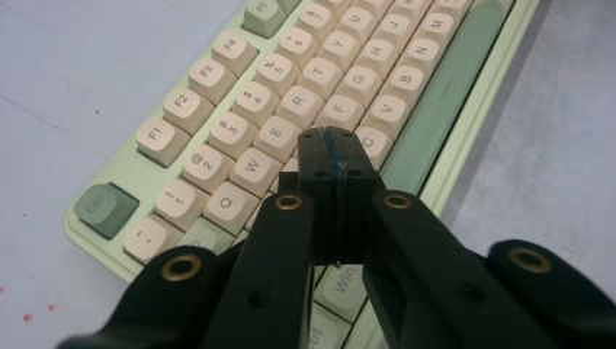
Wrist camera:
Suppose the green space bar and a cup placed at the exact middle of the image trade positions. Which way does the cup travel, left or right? right
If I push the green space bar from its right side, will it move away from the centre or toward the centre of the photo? toward the centre
